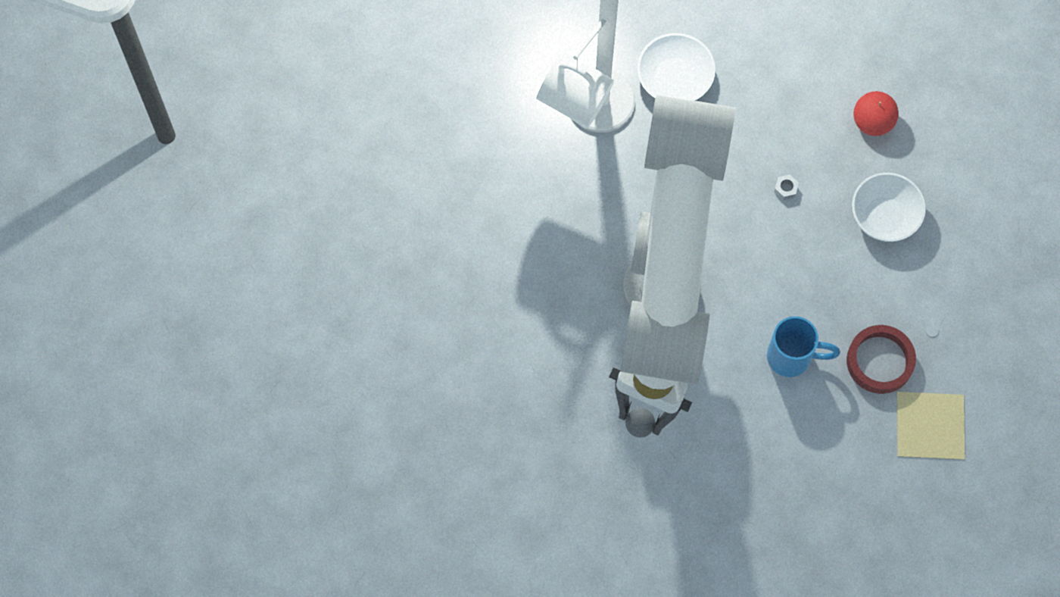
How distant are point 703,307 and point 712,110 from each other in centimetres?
72.3

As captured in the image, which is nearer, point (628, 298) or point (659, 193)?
point (659, 193)

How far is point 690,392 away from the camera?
10.481 ft

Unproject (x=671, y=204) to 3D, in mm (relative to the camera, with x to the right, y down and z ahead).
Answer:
(166, -111, 2569)

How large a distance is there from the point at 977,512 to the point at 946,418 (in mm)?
144

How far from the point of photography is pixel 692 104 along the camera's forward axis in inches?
100.79

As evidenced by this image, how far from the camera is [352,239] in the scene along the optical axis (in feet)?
10.73

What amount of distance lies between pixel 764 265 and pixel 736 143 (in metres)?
0.20

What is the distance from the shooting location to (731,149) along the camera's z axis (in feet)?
10.89

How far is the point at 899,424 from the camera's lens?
3.18 m

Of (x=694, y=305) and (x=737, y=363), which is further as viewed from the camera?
(x=737, y=363)

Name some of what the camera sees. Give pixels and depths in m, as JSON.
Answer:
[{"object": "mug", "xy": [575, 89], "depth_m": 3.066}, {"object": "nut", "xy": [788, 181], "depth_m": 3.291}]

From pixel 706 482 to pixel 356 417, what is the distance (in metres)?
0.52

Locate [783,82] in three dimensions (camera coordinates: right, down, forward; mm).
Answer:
(390, -332, 3354)

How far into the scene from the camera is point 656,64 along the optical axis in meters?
3.36

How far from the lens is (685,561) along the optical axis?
10.216 ft

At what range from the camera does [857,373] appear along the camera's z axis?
317.9 cm

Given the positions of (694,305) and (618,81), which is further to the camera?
(618,81)
